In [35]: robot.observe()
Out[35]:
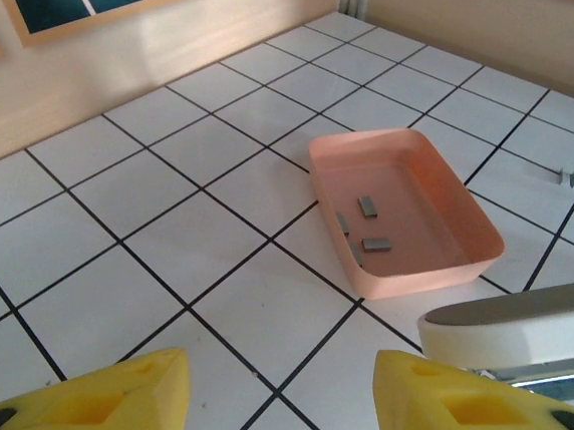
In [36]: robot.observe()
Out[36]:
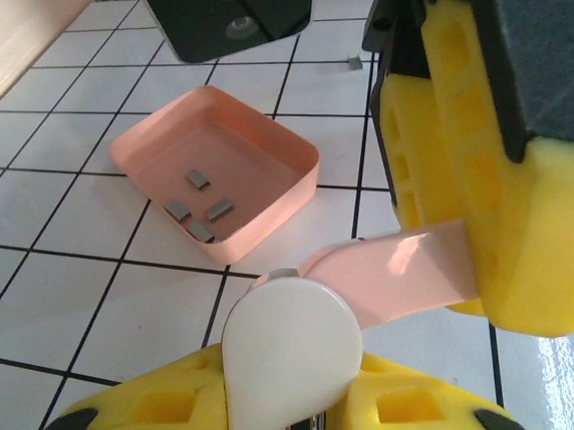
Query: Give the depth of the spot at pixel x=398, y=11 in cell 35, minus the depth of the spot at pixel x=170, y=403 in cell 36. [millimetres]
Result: 679 millimetres
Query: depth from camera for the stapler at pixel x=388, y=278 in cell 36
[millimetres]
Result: about 75 millimetres
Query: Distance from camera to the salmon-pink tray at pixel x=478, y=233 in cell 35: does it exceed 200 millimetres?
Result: yes
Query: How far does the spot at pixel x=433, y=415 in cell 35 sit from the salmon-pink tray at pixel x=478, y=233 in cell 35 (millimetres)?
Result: about 327 millimetres
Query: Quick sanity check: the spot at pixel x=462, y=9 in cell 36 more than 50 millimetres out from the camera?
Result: yes
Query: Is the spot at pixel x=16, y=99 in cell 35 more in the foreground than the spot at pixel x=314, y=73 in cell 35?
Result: yes
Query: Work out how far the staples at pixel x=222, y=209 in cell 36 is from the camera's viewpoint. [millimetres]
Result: about 359 millimetres
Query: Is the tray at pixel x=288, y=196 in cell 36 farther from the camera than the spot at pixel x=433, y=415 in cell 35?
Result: yes
